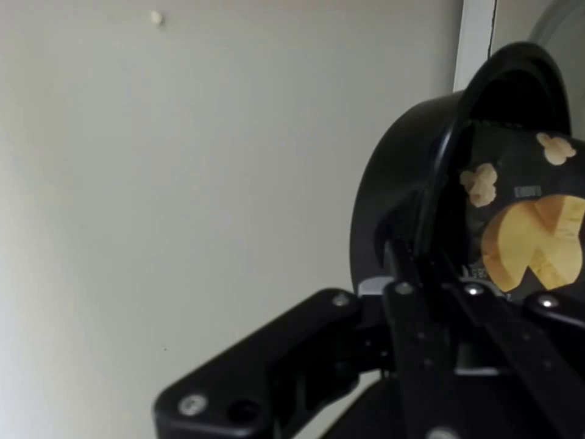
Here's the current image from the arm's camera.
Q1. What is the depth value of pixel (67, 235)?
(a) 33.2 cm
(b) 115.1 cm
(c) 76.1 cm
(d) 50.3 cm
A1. a

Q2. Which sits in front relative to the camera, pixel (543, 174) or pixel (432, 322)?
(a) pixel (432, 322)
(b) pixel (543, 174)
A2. a

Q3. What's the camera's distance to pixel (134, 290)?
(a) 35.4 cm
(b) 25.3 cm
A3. a

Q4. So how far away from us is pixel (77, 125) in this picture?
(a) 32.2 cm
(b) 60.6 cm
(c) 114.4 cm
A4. a

